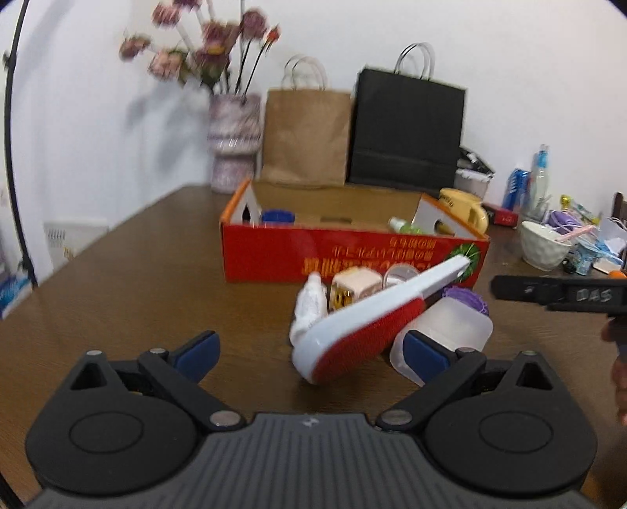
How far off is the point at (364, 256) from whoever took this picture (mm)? 319 millimeters
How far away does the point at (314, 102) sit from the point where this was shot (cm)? 61.7 centimeters
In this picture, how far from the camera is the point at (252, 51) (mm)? 601 millimeters
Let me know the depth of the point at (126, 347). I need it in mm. 212 millimeters
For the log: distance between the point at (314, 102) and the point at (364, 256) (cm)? 47.7 centimeters
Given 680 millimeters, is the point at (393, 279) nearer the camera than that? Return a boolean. True
